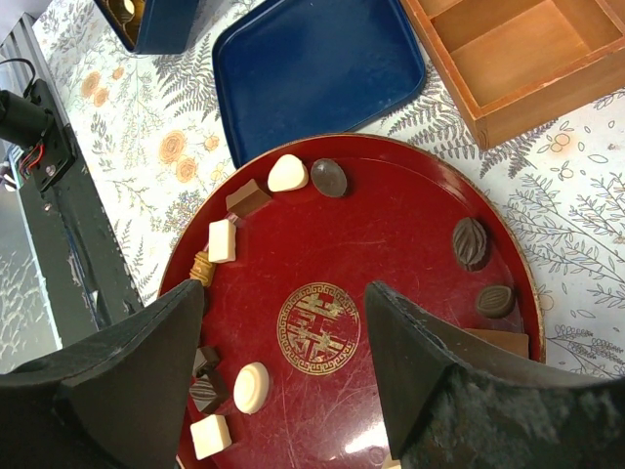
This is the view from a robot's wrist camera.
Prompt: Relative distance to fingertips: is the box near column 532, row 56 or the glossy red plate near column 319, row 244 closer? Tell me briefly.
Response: The closer one is the glossy red plate.

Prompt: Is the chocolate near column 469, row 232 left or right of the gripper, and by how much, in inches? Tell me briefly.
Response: Around 4.7 inches right.

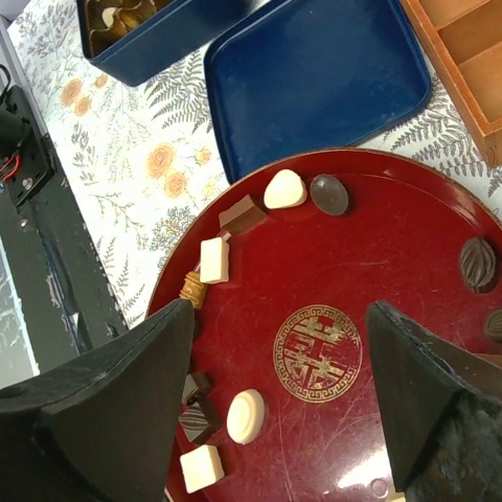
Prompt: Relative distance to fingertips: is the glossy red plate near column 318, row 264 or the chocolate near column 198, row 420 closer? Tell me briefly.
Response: The closer one is the glossy red plate.

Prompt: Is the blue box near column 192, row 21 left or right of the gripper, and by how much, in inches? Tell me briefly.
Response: Around 3.5 inches left.

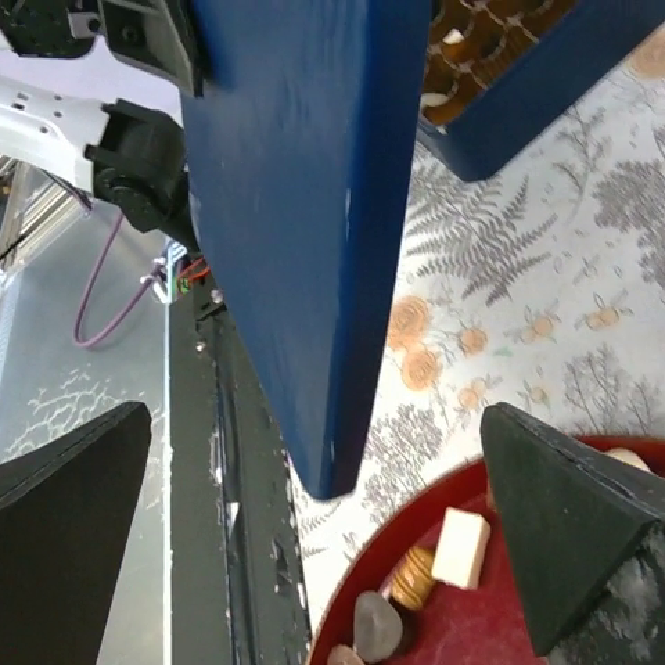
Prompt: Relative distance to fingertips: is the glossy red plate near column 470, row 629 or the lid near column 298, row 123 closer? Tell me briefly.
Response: The closer one is the lid.

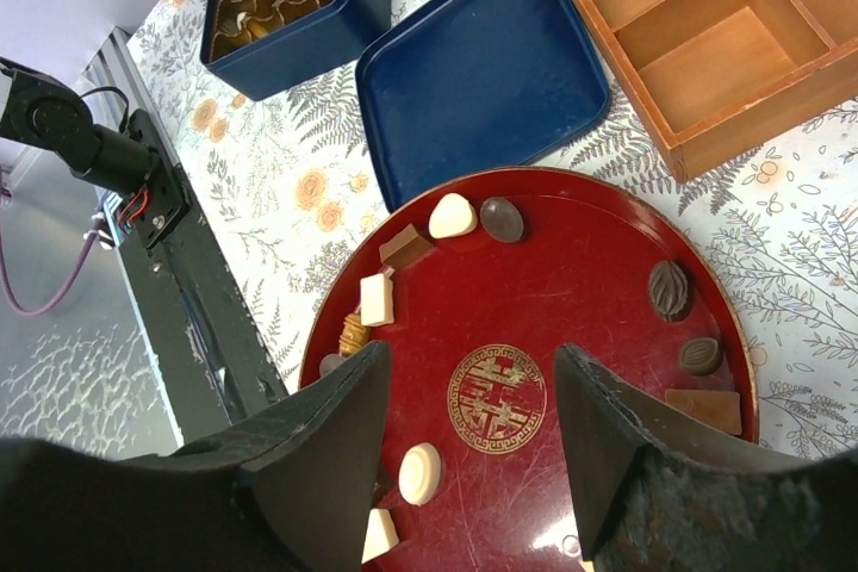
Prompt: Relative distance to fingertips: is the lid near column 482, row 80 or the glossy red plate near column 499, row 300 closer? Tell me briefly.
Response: The closer one is the glossy red plate.

